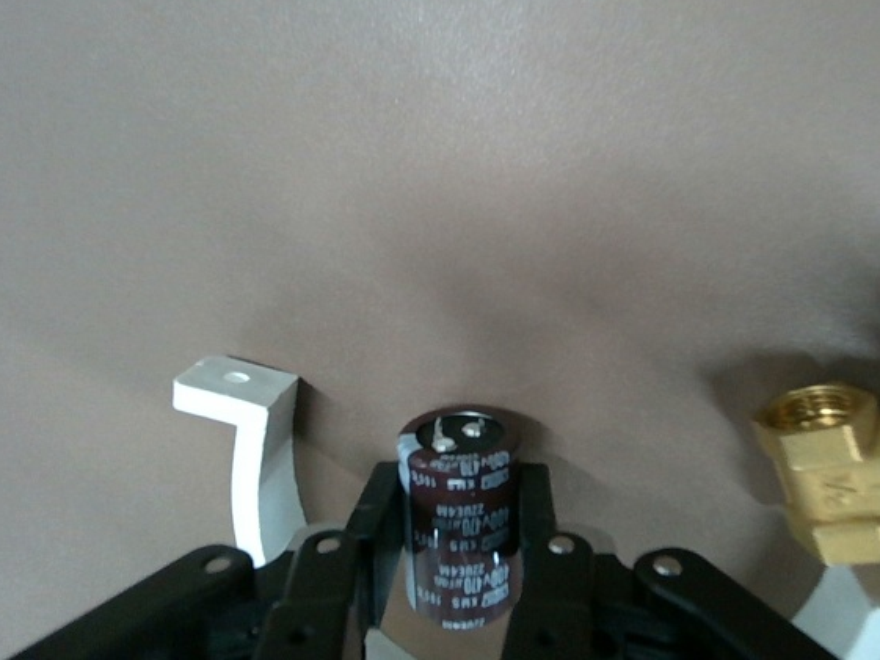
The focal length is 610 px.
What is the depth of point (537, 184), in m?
0.15
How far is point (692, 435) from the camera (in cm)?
15.7
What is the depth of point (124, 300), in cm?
17.4
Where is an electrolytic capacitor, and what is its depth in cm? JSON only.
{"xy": [458, 511], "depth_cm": 13.8}
